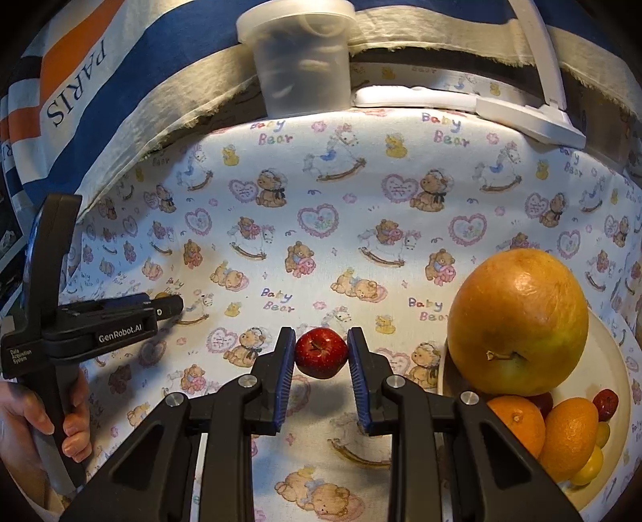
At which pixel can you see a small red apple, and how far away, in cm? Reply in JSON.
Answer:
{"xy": [321, 352], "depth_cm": 11.1}

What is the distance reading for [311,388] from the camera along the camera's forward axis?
149 mm

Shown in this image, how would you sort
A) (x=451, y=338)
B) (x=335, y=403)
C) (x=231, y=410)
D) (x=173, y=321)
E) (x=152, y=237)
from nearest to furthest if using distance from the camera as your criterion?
1. (x=231, y=410)
2. (x=451, y=338)
3. (x=335, y=403)
4. (x=173, y=321)
5. (x=152, y=237)

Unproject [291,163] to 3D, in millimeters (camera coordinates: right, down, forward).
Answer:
(-23, -83, 178)

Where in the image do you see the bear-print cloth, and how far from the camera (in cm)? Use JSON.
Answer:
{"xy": [321, 241], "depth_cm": 22.3}

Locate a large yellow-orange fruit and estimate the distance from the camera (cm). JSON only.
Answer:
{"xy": [518, 321], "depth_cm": 7.7}

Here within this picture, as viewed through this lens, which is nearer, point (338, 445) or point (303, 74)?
point (338, 445)

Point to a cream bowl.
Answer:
(614, 361)

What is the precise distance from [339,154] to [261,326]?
148 mm

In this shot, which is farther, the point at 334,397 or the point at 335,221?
the point at 335,221

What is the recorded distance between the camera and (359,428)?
0.124 m

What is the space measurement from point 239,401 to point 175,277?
0.242m

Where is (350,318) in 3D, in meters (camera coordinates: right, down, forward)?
(0.023, 0.037, 0.193)

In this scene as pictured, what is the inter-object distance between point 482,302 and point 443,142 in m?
0.119

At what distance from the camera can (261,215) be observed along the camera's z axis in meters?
0.220

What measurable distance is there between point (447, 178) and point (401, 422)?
0.169 metres

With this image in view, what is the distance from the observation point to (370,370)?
3.41 inches

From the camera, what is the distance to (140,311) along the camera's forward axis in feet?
0.424

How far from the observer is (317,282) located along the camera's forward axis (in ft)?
0.744

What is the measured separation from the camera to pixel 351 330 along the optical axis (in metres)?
0.116

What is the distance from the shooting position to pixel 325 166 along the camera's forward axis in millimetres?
175
